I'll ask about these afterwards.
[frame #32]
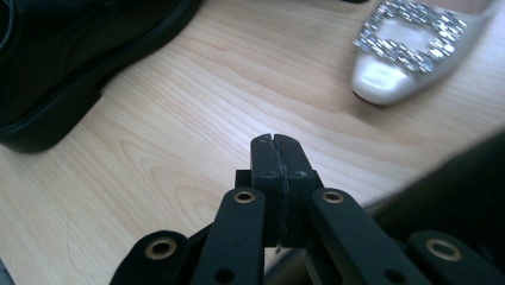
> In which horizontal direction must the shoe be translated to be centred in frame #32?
right
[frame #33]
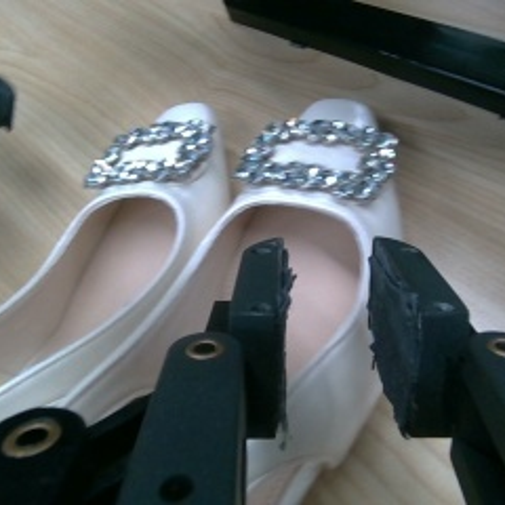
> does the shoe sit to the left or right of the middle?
left
